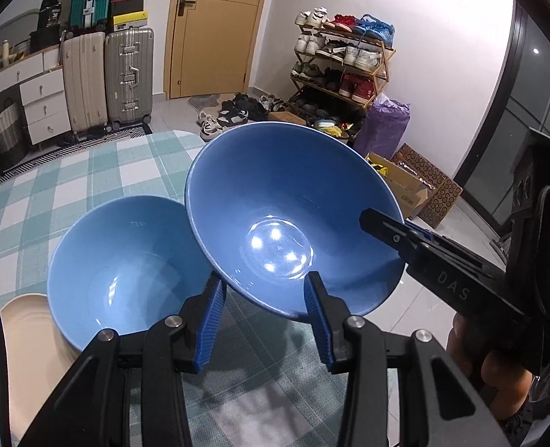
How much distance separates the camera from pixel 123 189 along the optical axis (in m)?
0.43

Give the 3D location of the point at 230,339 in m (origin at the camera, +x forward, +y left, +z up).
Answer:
(0.284, 0.059, -0.159)

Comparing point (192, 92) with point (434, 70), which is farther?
point (192, 92)

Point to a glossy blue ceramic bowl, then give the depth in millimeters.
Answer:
(290, 225), 217 millimeters

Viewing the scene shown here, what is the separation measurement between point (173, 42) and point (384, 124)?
239.7 centimetres

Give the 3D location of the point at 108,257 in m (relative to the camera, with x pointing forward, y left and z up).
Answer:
(0.264, 0.233, -0.050)

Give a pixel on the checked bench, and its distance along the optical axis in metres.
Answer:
[81,183], 0.410 metres

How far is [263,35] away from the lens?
2.45 metres

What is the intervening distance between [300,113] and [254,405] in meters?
2.12

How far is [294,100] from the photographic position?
6.653ft

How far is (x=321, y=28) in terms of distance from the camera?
4.595 feet

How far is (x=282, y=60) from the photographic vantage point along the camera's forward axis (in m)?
2.38

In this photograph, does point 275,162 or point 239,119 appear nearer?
point 275,162

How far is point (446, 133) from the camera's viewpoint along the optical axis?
1.40 m

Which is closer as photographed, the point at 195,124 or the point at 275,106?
the point at 195,124

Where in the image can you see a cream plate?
(24, 350)

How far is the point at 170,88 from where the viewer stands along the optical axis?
7.429 feet

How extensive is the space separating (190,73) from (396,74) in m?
2.32

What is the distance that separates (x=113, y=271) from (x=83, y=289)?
0.190 ft

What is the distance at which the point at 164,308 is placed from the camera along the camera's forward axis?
10.86 inches
